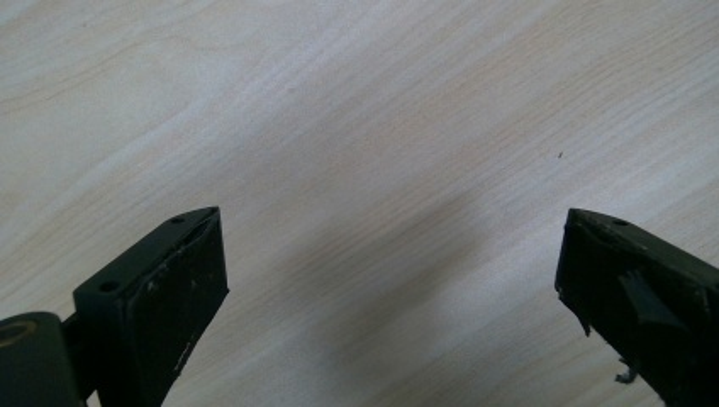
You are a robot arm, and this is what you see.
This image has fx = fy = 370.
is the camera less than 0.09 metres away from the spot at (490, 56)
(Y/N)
N.
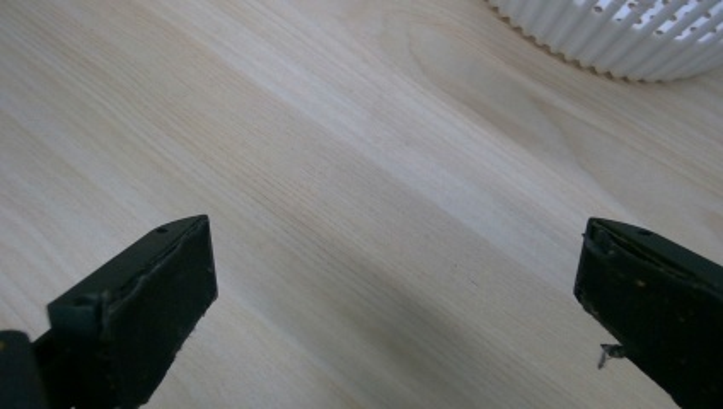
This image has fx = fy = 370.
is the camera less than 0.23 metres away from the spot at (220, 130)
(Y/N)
Y.
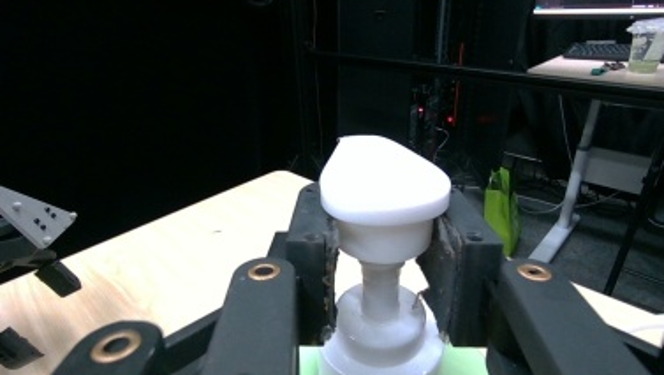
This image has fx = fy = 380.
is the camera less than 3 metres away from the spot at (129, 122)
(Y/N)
Y.
